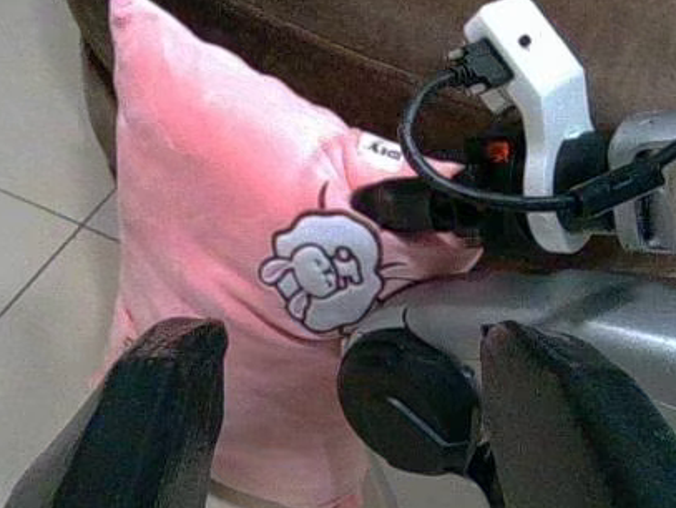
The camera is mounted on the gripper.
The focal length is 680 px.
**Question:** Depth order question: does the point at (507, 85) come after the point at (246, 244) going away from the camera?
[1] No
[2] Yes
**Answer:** 1

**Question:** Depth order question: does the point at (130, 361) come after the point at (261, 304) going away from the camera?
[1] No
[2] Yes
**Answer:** 1

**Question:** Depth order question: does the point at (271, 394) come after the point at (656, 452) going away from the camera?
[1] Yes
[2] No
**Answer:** 1

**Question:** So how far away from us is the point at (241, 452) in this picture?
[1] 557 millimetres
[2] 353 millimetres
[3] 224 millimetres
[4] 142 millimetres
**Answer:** 1

